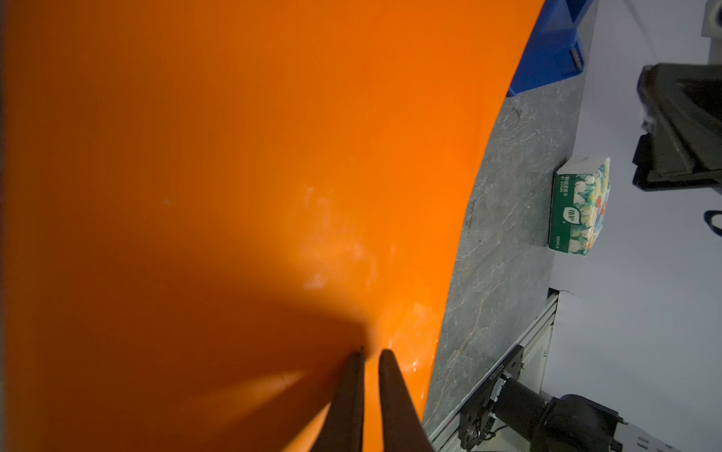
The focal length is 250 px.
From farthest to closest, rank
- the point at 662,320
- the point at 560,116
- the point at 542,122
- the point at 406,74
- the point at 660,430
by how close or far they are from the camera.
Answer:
the point at 660,430
the point at 662,320
the point at 560,116
the point at 542,122
the point at 406,74

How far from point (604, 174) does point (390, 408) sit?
1.695 feet

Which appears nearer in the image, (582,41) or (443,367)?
(443,367)

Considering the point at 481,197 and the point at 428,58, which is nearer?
the point at 428,58

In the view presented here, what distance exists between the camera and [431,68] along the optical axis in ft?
0.254

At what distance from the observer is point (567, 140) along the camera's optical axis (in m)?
0.443

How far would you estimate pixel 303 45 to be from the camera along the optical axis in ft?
0.181

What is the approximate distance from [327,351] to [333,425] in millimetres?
24

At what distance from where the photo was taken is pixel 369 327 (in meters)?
0.092

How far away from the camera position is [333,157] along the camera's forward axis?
65 mm

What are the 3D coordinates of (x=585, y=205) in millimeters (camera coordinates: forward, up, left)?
(407, 25, -351)

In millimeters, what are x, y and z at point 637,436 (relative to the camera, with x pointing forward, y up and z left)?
(299, -236, -321)

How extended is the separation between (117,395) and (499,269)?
38.4 cm

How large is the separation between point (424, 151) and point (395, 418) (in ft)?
0.241

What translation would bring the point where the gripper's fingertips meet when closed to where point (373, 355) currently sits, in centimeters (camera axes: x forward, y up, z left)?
(0.1, 0.4, -0.4)

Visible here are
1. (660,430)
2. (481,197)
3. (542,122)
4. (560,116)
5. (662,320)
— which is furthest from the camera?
(660,430)

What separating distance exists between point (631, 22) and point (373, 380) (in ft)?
2.146

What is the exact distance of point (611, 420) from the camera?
31.9cm

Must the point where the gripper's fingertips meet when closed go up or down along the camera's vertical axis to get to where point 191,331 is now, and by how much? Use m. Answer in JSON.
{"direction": "up", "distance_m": 0.027}

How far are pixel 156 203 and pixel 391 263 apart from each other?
67mm

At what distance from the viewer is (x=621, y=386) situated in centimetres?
56.8

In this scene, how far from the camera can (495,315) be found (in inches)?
14.79

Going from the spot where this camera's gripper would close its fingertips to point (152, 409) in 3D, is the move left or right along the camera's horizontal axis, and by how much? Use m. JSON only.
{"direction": "left", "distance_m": 0.048}

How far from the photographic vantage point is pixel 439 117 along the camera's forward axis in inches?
3.37

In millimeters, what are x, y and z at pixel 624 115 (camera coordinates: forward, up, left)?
(440, 173, -448)

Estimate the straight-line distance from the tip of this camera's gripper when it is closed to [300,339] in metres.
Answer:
0.032

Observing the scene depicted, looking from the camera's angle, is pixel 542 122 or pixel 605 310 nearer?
pixel 542 122
